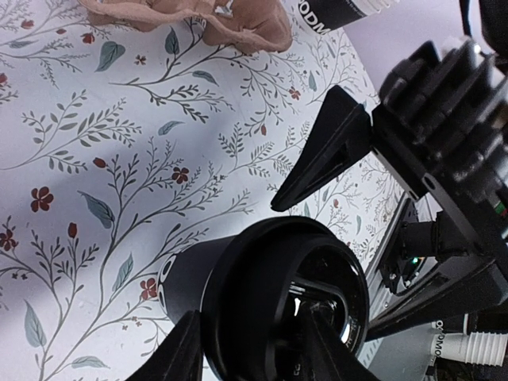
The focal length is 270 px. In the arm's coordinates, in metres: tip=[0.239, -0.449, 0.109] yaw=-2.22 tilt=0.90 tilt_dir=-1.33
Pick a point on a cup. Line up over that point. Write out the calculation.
Cup: pixel (239, 286)
Going straight down, the gripper lands at: (252, 323)
Error right in the picture ≈ -0.006 m
Error up in the picture ≈ 0.015 m
Picture right, in the arm's axes = (cos(yaw), sin(yaw)) = (cos(-2.22), sin(-2.22)) = (-0.605, -0.797)
Picture up, in the arm's axes = (-sin(yaw), cos(yaw)) = (0.797, -0.605)
Move = error right × picture right + error up × picture up = -0.006 × (-0.605, -0.797) + 0.015 × (0.797, -0.605) = (0.016, -0.004) m
New position = tip + move = (0.239, -0.449) + (0.016, -0.004) = (0.255, -0.453) m
Length of the move = √(0.016² + (-0.004)²) = 0.016 m
Already lined up (within 0.02 m)? 0.016 < 0.02, so yes
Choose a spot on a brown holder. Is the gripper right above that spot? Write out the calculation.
Brown holder: pixel (232, 33)
Going straight down, the gripper lands at: (252, 323)
Error right in the picture ≈ 0.029 m, after correcting for the viewing angle (in raw pixels, the point is left of the landing spot)
Error up in the picture ≈ 0.198 m
Picture right, in the arm's axes = (cos(yaw), sin(yaw)) = (cos(-2.22), sin(-2.22)) = (-0.605, -0.797)
Picture up, in the arm's axes = (-sin(yaw), cos(yaw)) = (0.797, -0.605)
Move = error right × picture right + error up × picture up = 0.029 × (-0.605, -0.797) + 0.198 × (0.797, -0.605) = (0.140, -0.143) m
New position = tip + move = (0.239, -0.449) + (0.140, -0.143) = (0.379, -0.592) m
Length of the move = √(0.140² + (-0.143)²) = 0.200 m
Lined up (within 0.02 m)? 0.200 ≥ 0.02, so no
